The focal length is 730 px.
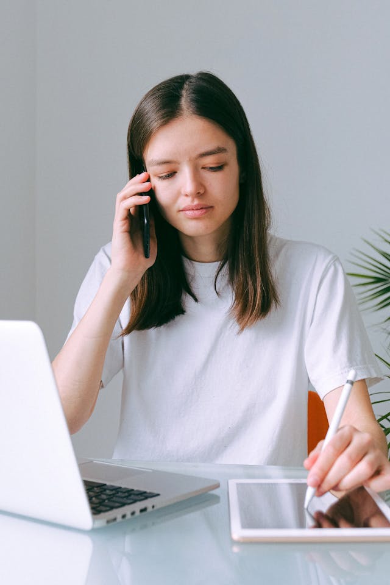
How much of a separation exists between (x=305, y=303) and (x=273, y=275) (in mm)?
92

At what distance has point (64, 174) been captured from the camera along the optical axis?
10.5ft

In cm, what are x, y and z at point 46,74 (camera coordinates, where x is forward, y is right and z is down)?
(319, -65, -95)

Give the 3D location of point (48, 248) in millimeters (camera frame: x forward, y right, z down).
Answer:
(3207, -644, -194)

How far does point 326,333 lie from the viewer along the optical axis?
57.7 inches

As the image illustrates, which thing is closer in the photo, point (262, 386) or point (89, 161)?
point (262, 386)

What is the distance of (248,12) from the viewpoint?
9.88 ft

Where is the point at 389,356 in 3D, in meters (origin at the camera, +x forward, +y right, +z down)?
(2.82, 0.75, 0.25)

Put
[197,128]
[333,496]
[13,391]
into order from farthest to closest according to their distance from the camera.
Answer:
1. [197,128]
2. [333,496]
3. [13,391]

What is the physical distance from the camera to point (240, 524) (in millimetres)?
770

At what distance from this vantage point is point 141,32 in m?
3.13

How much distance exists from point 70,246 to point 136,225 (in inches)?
67.1

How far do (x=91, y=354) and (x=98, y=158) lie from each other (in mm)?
1900

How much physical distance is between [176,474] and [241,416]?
482mm

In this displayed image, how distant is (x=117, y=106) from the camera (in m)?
3.14

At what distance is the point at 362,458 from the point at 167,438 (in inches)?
25.7

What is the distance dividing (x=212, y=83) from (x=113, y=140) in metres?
1.72

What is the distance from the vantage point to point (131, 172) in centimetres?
157

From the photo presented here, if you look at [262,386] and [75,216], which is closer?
[262,386]

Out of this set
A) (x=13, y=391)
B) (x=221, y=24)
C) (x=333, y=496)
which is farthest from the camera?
(x=221, y=24)

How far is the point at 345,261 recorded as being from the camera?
9.55 ft

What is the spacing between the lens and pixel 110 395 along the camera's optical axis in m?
3.16

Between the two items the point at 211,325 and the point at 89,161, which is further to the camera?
the point at 89,161
